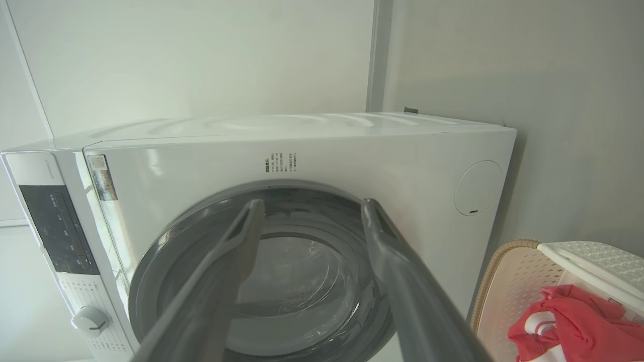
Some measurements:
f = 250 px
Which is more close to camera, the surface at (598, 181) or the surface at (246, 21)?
surface at (598, 181)
